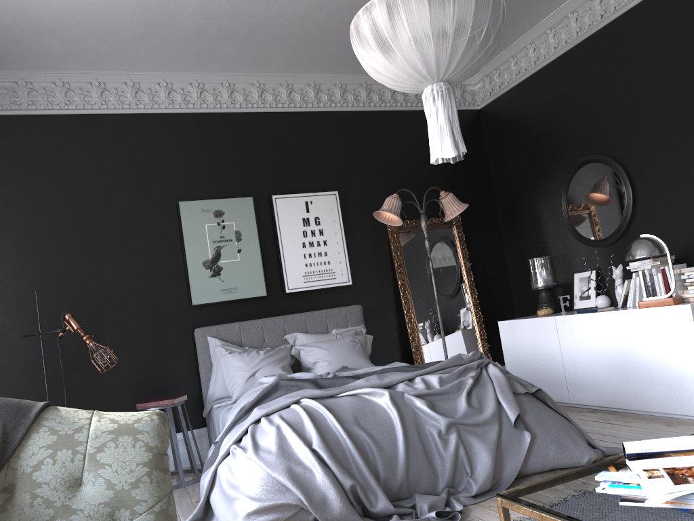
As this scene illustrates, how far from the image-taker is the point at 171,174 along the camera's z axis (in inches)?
240

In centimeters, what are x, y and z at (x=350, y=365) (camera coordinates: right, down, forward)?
(4, 88, 566)

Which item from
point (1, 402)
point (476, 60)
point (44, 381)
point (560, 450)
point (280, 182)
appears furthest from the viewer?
point (280, 182)

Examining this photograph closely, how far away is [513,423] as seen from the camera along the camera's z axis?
149 inches

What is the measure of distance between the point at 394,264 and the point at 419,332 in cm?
81

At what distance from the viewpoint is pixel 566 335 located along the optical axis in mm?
5680

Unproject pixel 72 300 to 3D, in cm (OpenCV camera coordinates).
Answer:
(-256, 26, 561)

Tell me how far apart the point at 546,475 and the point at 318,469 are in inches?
59.5

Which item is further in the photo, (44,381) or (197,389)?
(197,389)

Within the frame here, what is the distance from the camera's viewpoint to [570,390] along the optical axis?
18.7 feet

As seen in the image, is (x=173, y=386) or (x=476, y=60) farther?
(x=173, y=386)

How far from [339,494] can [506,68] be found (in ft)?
18.1

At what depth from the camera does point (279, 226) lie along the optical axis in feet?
21.0

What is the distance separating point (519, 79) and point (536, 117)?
20.2 inches

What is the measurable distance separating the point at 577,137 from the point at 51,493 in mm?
5808

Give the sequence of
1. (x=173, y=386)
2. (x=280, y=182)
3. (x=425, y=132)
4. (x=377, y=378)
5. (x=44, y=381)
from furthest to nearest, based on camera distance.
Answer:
(x=425, y=132), (x=280, y=182), (x=173, y=386), (x=44, y=381), (x=377, y=378)

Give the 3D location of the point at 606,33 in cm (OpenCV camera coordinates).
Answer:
(245, -225, 567)

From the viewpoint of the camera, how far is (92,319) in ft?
18.6

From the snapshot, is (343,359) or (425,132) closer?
(343,359)

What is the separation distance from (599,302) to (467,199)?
2.27m

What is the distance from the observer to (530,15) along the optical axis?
6.09m

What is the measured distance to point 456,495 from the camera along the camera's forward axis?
11.5 ft

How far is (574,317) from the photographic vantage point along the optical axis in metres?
5.56
